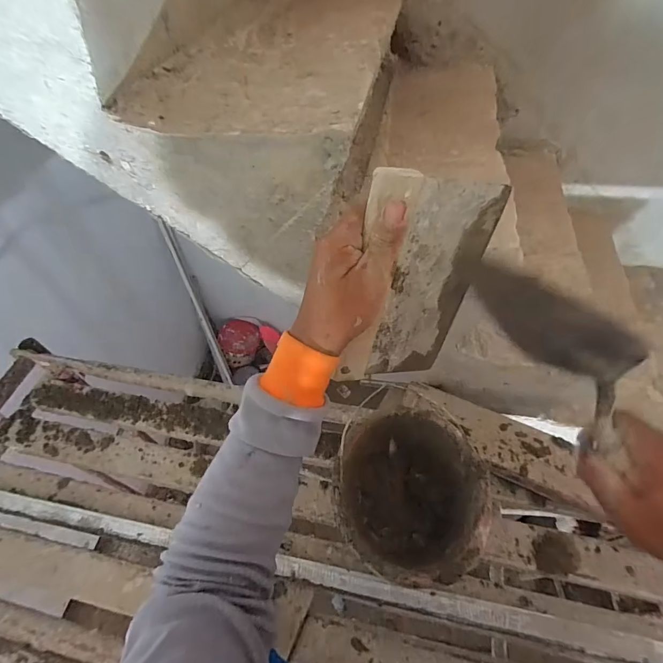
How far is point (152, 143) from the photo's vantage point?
449mm

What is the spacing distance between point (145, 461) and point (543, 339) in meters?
0.773

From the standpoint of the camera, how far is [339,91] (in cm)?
47.3

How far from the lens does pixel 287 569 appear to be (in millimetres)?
610

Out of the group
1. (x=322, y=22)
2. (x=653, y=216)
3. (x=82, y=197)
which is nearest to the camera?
(x=322, y=22)

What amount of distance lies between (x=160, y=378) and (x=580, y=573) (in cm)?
90.4

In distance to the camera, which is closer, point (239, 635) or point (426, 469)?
point (239, 635)

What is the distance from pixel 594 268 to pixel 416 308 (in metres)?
0.933

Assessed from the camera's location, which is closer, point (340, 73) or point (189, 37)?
point (340, 73)

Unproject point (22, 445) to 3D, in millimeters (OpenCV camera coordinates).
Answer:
(-668, 246, 818)

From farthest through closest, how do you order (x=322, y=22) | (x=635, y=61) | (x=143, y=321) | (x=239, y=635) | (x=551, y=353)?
1. (x=143, y=321)
2. (x=635, y=61)
3. (x=322, y=22)
4. (x=551, y=353)
5. (x=239, y=635)

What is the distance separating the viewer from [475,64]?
938 mm

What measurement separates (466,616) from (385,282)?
56.3 centimetres

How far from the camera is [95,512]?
0.708m

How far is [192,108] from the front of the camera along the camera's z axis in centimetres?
47.8

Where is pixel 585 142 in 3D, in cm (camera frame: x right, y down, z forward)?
(71.1, -53.1, 106.2)

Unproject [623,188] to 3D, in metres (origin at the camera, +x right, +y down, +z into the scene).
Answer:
(0.838, -0.412, 1.089)

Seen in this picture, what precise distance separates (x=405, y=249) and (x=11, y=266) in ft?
5.610

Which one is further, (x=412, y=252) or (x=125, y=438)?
(x=125, y=438)

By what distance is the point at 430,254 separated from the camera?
0.311 meters

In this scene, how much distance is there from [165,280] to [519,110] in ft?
5.948

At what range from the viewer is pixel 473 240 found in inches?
12.16

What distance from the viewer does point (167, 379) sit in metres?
0.896
